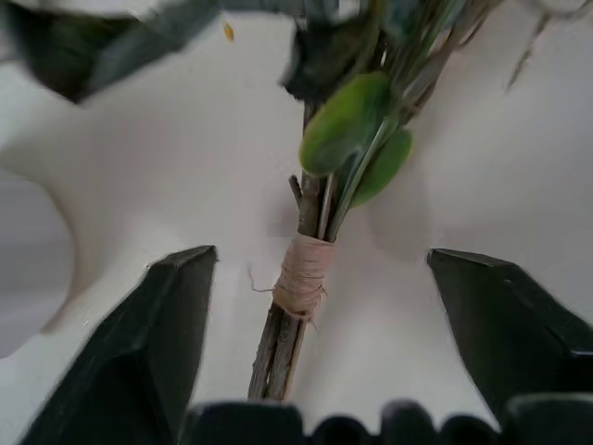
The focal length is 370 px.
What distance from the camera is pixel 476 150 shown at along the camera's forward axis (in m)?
0.110

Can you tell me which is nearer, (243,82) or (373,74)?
(373,74)

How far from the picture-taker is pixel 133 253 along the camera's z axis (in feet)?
0.482

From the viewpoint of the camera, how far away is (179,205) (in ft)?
0.454

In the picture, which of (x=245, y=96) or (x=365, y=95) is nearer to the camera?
(x=365, y=95)

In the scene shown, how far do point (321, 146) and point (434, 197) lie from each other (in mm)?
47

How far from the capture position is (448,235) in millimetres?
113

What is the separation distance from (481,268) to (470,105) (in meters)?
0.054

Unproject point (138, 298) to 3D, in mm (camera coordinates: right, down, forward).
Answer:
(-29, 14, 69)

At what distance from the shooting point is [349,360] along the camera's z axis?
0.404 ft

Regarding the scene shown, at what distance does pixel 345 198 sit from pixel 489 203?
48 millimetres

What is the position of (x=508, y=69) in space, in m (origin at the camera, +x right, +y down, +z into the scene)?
(0.062, -0.044, 0.104)

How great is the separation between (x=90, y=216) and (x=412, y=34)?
0.137m

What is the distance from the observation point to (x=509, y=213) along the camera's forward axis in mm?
110

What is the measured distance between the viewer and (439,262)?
10.0 cm

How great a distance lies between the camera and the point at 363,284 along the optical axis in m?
0.120

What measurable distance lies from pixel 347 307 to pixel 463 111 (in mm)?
71

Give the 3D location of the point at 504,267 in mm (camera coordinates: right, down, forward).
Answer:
(45, 10, 77)

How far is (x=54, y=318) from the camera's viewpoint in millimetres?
159

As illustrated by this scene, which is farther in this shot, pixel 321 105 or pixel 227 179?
pixel 227 179

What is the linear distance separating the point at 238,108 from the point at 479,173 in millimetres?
81
